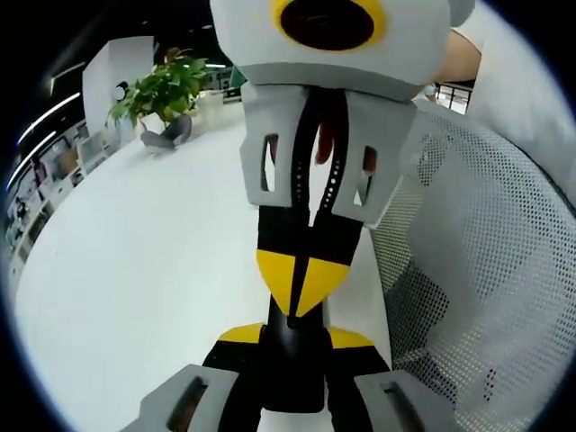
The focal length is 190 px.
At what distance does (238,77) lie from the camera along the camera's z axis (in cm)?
113.5

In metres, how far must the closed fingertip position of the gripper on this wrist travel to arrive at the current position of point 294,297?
0.01

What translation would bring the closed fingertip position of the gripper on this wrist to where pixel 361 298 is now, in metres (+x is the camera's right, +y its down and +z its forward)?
(0.055, 0.004, 0.020)

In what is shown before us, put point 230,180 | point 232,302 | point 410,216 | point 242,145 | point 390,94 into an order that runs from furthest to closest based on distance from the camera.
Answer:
point 230,180
point 410,216
point 232,302
point 242,145
point 390,94

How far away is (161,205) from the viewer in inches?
9.19

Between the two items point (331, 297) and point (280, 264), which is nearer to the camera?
point (280, 264)

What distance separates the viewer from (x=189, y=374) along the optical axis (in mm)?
48

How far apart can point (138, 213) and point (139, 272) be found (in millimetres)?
127

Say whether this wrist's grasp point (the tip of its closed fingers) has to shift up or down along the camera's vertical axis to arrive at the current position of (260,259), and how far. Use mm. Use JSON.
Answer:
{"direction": "up", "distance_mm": 35}

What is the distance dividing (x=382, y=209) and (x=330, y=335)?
72mm

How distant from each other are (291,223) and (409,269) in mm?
146

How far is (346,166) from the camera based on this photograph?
83 millimetres

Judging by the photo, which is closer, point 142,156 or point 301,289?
point 301,289

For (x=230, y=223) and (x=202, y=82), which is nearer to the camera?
(x=230, y=223)

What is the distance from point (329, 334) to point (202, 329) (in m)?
0.10

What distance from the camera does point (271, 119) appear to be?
0.256 ft

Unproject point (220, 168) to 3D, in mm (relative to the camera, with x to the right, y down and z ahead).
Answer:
(-137, -113, 307)

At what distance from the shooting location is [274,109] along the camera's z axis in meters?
0.08

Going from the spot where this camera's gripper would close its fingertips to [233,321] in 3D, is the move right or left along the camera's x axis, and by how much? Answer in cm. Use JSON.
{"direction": "left", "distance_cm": 4.7}

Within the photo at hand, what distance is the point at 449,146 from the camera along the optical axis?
13.2 cm

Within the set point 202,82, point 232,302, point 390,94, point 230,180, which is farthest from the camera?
point 202,82

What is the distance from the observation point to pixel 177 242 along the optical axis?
0.603 ft

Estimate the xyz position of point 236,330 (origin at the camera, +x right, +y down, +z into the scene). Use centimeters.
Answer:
(-3.4, 5.4, 9.1)

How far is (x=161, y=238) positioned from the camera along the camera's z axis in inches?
7.36

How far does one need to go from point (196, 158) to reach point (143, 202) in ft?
0.52

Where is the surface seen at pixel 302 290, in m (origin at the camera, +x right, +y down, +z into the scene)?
(0.003, 0.033, 0.106)

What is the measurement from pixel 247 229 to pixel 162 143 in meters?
0.41
